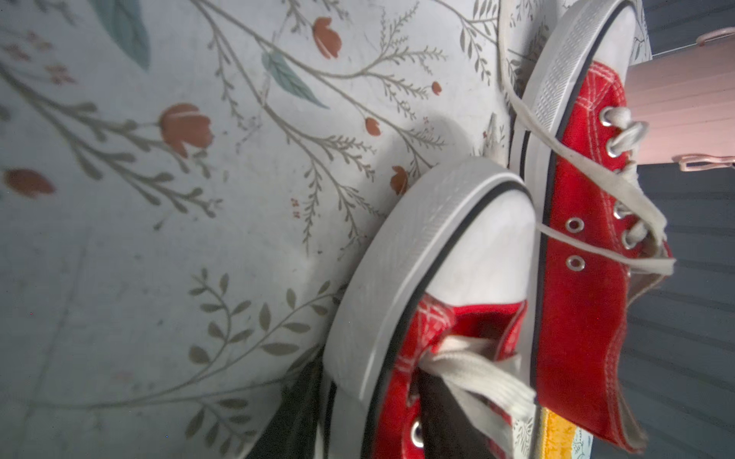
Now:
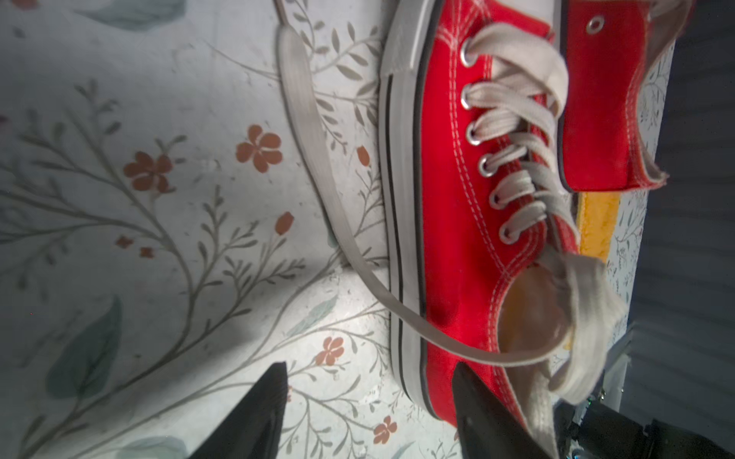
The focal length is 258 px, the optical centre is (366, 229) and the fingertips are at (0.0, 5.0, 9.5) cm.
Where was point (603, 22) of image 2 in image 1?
[584, 264]
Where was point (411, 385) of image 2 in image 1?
out of view
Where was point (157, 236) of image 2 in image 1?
out of view
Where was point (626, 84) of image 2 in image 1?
[607, 340]
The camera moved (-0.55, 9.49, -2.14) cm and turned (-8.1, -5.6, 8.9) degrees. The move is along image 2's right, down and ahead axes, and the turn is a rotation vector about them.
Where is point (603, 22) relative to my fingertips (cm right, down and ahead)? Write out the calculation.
Match in image 1: (584, 264)
Lens distortion: small, but non-square pixels can throw off triangulation
Depth ≈ 15.4 cm
Right of the camera ≈ 14.2 cm
Down from the camera ≈ -11.6 cm
From the fingertips = (right, down, depth) - fingertips = (14.2, -11.6, 15.4) - (0.0, 5.0, 9.5) = (14.2, -16.6, 5.9) cm
Between the fingers? no
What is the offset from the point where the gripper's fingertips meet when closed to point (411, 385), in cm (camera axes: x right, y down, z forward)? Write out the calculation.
Match in image 1: out of view, so can't triangulate
Depth ≈ 14.6 cm
Right of the camera ≈ 2.5 cm
Down from the camera ≈ 8.3 cm
From the fingertips = (right, down, depth) - fingertips = (2.5, 8.3, 14.6) - (0.0, 5.0, 9.5) = (2.5, 3.3, 5.1) cm
Between the fingers? no
